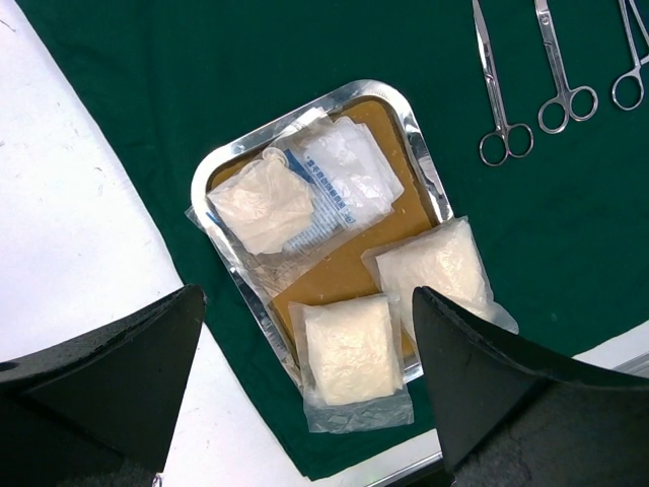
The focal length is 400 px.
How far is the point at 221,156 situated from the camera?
30.8cm

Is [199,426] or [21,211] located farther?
[199,426]

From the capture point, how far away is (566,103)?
1.099ft

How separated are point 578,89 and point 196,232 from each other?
0.342m

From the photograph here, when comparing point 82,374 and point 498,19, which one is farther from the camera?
point 498,19

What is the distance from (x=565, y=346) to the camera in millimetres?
392

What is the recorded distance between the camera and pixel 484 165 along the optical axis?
341 mm

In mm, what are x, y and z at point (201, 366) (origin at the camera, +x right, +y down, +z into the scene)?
(-111, 109, 364)

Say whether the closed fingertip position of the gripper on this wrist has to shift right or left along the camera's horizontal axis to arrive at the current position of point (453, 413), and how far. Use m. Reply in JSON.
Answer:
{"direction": "right", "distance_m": 0.040}

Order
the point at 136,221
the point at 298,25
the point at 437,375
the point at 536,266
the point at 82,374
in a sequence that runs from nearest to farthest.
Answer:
the point at 82,374
the point at 437,375
the point at 298,25
the point at 136,221
the point at 536,266

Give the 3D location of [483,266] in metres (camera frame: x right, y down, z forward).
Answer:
(0.133, 0.015, 0.329)

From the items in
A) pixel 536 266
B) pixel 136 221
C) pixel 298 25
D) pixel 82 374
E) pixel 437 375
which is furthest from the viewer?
pixel 536 266

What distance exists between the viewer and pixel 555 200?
0.354 metres

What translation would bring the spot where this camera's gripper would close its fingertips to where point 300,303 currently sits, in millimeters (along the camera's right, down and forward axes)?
(-14, 31, 194)

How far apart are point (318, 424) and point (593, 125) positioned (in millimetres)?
360

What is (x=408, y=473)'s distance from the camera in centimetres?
41.8

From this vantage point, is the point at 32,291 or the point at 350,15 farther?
the point at 32,291

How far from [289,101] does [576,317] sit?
0.336 meters

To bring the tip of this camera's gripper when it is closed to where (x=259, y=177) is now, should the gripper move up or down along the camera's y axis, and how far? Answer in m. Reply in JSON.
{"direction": "up", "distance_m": 0.071}

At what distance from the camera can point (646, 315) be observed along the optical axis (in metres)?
0.392

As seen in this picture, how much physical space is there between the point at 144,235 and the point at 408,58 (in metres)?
0.259

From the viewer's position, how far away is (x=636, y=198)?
36.0 cm

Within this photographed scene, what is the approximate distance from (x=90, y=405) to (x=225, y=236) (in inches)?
9.76

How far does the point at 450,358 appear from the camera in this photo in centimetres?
10.6

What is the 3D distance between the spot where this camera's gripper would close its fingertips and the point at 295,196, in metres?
0.171

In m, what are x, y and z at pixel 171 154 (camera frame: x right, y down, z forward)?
(-0.118, -0.073, 0.310)

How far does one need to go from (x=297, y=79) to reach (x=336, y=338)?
0.213 meters
